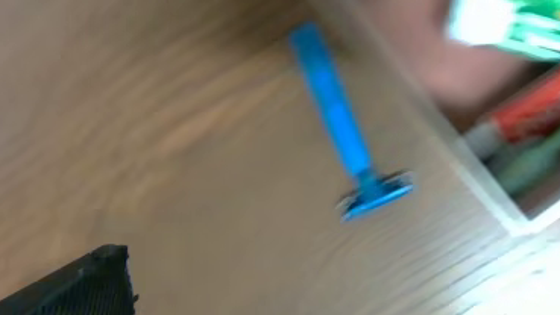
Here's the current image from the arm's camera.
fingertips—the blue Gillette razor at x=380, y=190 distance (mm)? 191 mm
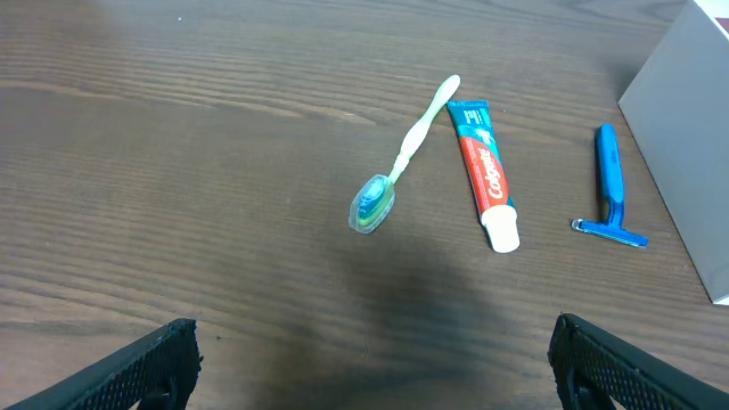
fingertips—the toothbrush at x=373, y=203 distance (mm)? 143 mm
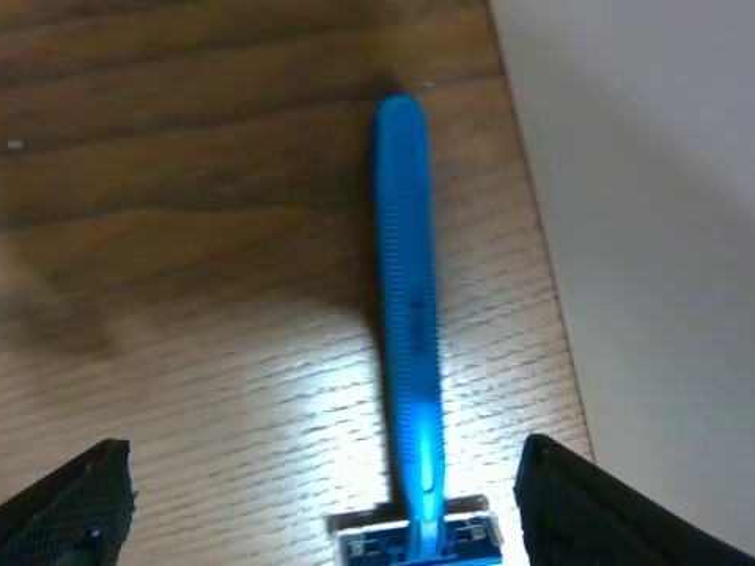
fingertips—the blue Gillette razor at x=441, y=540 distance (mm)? 50 mm
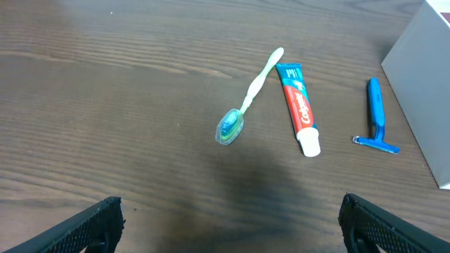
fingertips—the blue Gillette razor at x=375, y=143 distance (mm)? 210 mm
